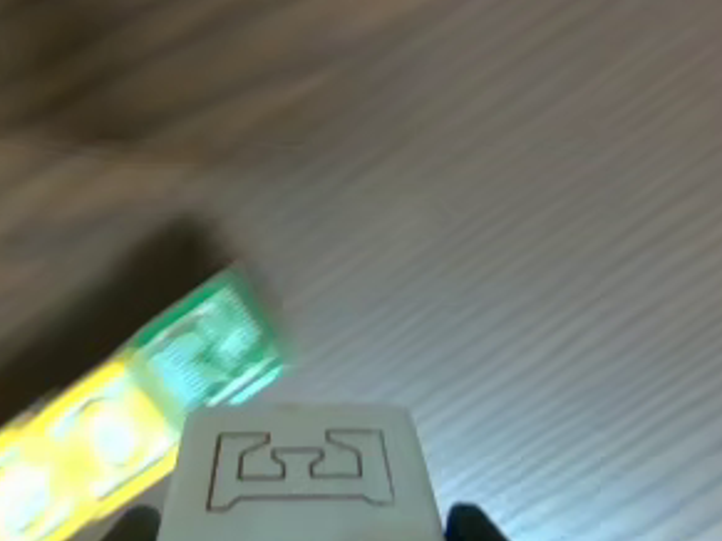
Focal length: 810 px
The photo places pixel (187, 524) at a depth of 7.9 cm.
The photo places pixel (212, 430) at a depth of 9.4 cm.
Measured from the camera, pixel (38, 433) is 18.8 cm away.
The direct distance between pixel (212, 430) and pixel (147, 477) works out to 10.8 cm.
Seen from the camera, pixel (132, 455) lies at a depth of 19.1 cm.
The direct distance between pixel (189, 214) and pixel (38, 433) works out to 6.9 cm.
